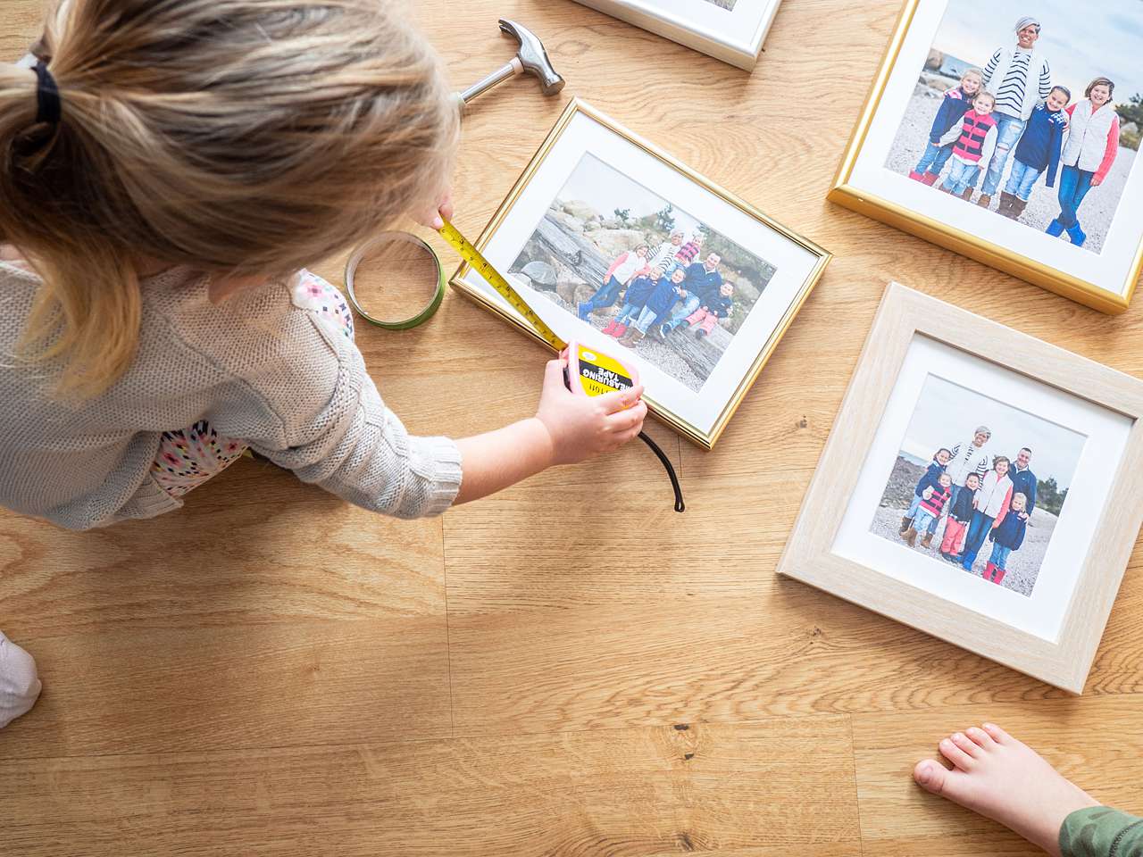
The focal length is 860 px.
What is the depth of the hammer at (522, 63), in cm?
100.8
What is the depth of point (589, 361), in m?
0.952
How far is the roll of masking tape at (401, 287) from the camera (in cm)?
100.4
